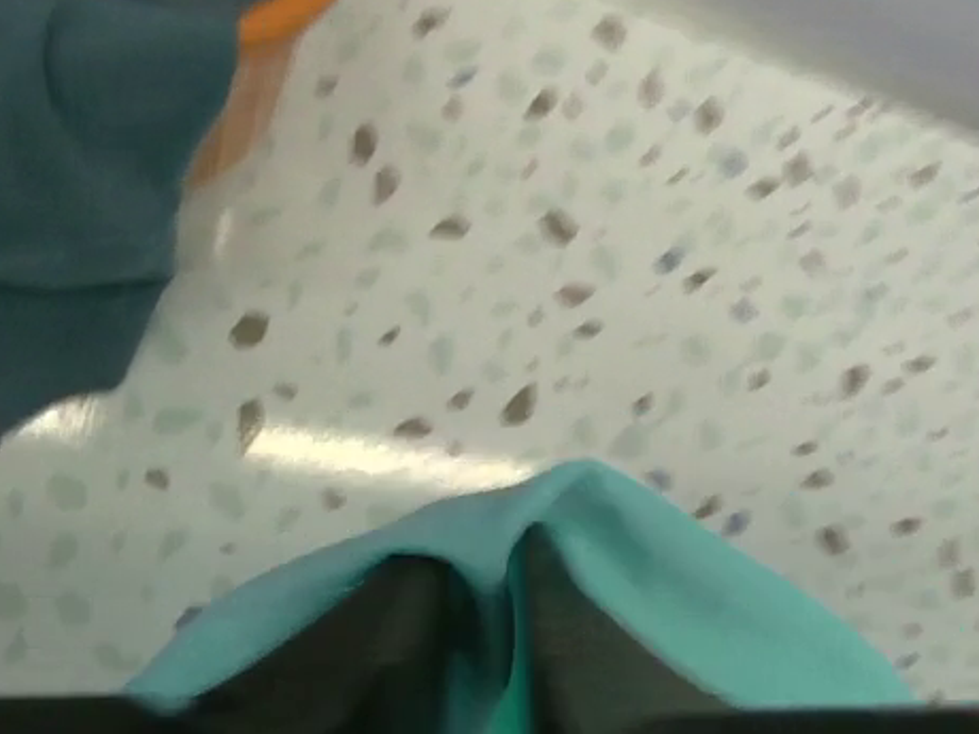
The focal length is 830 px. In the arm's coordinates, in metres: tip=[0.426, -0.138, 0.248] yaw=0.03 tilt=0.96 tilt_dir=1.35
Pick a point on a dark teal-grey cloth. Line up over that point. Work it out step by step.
Dark teal-grey cloth: at (28, 107)
Spot straight below the gripper: (322, 491)
Gap right in the image ≈ -0.096 m
Gap up in the image ≈ 0.106 m
Image right, in the arm's axes = (cos(yaw), sin(yaw)) = (cos(0.03), sin(0.03)) = (1.000, 0.030)
Image up, in the arm's axes = (-sin(yaw), cos(yaw)) = (-0.030, 1.000)
Move = gap right · image right + gap up · image up = -0.096 · (1.000, 0.030) + 0.106 · (-0.030, 1.000) = (-0.099, 0.103) m
Target = tip + move = (0.426, -0.138) + (-0.099, 0.103) = (0.327, -0.035) m
Distance to move = √((-0.099)² + 0.103²) = 0.143 m
Lined up before the move (within 0.02 m)? 0.143 ≥ 0.02, so no
